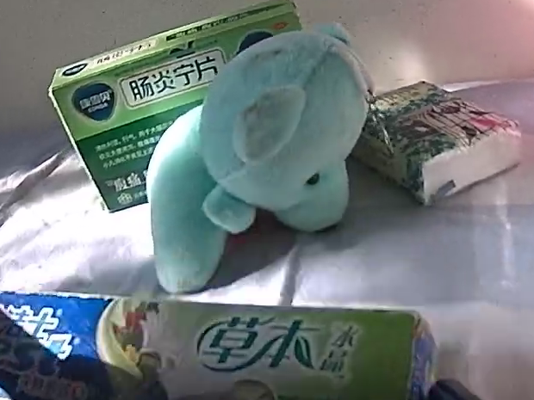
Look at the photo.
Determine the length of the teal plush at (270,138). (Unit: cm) 9.6
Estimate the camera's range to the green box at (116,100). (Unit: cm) 28.8
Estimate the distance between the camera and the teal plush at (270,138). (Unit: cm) 20.6
